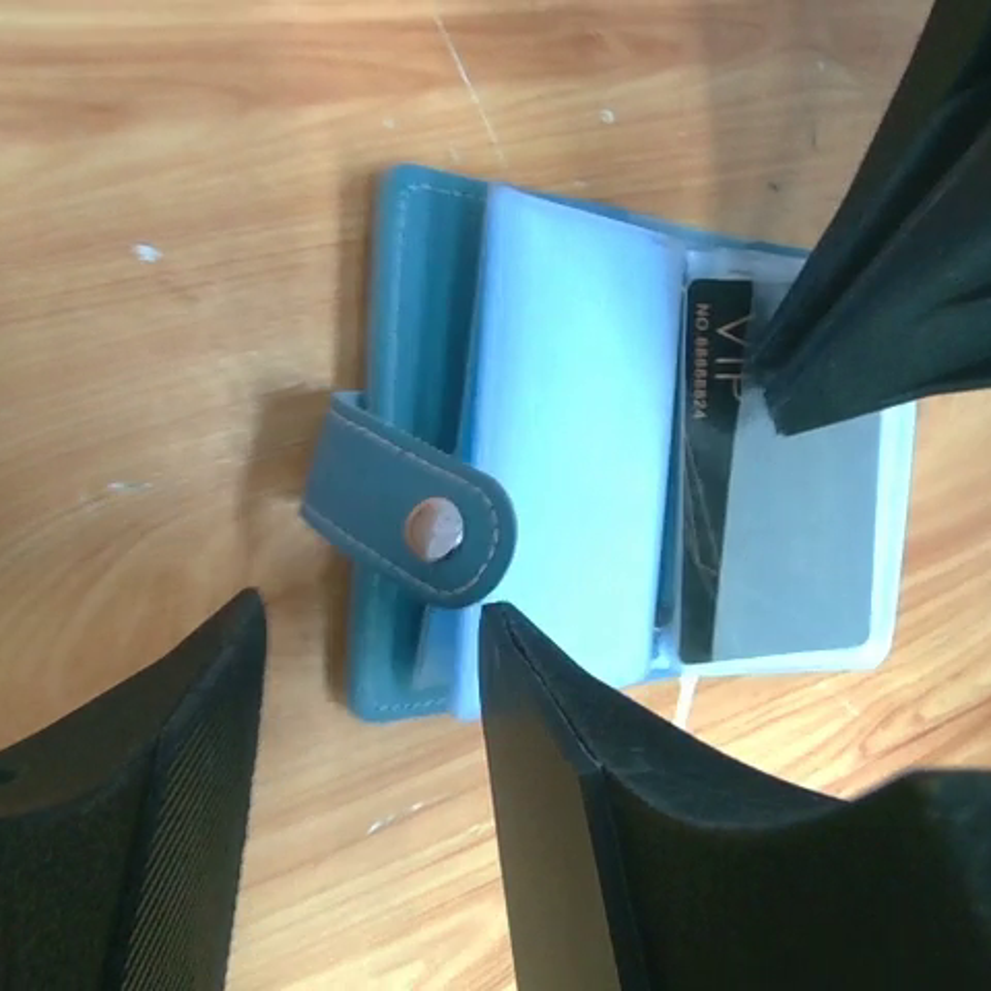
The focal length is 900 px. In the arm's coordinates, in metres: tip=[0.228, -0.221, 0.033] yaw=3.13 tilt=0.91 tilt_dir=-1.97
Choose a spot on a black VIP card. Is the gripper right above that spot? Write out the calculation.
Black VIP card: pixel (719, 298)
Going straight down, the gripper lands at: (319, 594)
Offset right in the image ≈ 0.086 m
Offset up in the image ≈ 0.062 m
Image right, in the arm's axes = (cos(yaw), sin(yaw)) = (cos(3.13), sin(3.13)) = (-1.000, 0.012)
Image up, in the arm's axes = (-sin(yaw), cos(yaw)) = (-0.012, -1.000)
Move = offset right × image right + offset up × image up = 0.086 × (-1.000, 0.012) + 0.062 × (-0.012, -1.000) = (-0.087, -0.061) m
New position = tip + move = (0.228, -0.221) + (-0.087, -0.061) = (0.141, -0.282) m
Length of the move = √((-0.087)² + (-0.061)²) = 0.106 m
Lined up (within 0.02 m)? 0.106 ≥ 0.02, so no
